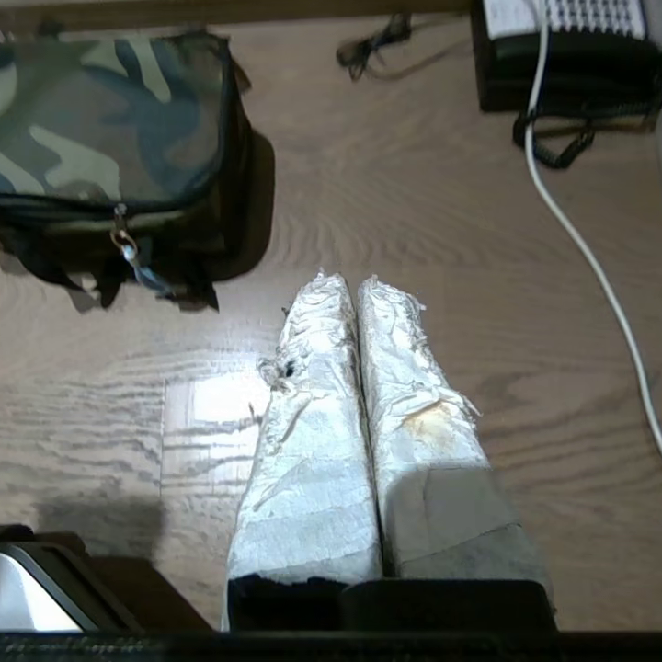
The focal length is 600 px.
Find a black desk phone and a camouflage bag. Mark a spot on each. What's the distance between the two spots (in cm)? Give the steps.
Black desk phone: pixel (607, 67), depth ≈ 67.9 cm
Camouflage bag: pixel (80, 141), depth ≈ 56.8 cm
Gap across the image ≈ 57.8 cm
Depth gap = 67.9 - 56.8 = 11.1 cm
Straight-line distance = √(gap across the image² + depth gap²) = √(57.8² + 11.1²) = 58.9 cm
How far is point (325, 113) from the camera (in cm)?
75.7
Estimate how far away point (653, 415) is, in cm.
63.2
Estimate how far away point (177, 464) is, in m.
0.649
